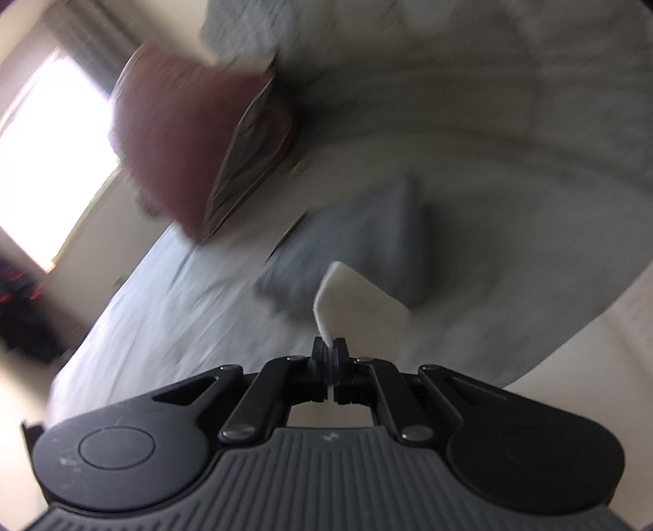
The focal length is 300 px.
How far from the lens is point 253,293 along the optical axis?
0.462m

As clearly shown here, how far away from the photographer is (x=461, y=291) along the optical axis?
0.849 feet

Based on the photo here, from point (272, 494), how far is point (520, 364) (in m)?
0.209

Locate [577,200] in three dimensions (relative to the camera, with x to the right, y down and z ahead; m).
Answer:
(0.234, -0.066, 0.209)

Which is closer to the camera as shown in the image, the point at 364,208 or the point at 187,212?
the point at 364,208

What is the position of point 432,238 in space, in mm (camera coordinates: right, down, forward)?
(111, -35, 313)

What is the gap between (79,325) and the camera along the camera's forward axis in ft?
6.672

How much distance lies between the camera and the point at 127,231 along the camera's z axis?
6.794 ft

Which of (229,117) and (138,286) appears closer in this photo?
(229,117)

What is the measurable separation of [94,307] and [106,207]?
0.903m

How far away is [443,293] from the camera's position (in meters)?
0.270

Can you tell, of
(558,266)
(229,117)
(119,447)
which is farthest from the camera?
(229,117)

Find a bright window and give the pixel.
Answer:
[53,143]

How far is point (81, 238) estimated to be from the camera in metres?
1.882

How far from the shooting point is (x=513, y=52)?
0.700 feet

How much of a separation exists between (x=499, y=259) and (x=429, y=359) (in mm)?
110

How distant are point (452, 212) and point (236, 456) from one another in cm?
32.1

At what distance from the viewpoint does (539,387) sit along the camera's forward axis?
6.30 inches
